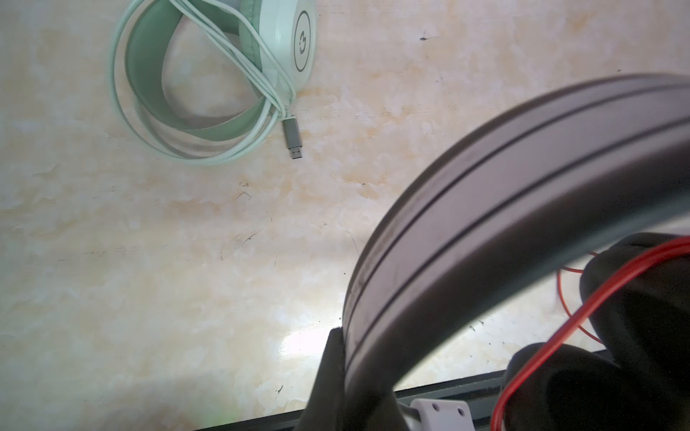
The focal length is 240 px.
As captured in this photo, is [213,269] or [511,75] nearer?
[213,269]

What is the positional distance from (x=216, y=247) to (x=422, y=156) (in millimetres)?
268

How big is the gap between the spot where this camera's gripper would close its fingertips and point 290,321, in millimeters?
205

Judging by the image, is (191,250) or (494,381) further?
(494,381)

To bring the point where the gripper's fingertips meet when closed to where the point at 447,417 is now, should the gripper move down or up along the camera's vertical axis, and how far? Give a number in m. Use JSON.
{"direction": "down", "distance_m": 0.053}

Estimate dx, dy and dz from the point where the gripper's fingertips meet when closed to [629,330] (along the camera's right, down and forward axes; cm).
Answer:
(14.4, 0.9, 2.9)

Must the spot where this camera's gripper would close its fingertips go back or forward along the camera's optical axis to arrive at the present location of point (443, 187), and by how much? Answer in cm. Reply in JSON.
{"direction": "back", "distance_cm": 3.0}

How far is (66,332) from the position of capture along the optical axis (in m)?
0.248

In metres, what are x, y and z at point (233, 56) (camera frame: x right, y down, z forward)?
(-0.109, -0.131, 0.228)

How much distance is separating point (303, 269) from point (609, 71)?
20.28 inches

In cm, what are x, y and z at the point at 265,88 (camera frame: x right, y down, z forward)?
(-7.9, -10.3, 23.0)

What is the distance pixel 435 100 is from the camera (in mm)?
322

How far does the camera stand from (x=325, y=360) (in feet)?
0.245

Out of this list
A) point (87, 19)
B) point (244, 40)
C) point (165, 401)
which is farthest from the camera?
point (87, 19)

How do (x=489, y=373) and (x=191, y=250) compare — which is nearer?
(x=191, y=250)

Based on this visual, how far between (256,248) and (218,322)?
8.4cm

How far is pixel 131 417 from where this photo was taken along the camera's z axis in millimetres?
248

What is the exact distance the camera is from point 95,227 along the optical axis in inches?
10.25

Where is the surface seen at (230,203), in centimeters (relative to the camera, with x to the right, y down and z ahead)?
(-13.7, -0.2, 27.9)

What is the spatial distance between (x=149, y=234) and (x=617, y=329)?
0.389 metres

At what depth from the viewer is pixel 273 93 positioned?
9.10 inches

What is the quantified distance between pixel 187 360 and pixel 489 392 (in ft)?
1.146

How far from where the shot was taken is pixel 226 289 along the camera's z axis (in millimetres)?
270

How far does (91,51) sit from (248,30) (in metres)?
0.222

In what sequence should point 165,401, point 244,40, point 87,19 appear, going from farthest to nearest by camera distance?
point 87,19 > point 165,401 > point 244,40

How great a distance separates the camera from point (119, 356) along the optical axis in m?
0.252

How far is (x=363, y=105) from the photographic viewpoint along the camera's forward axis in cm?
30.9
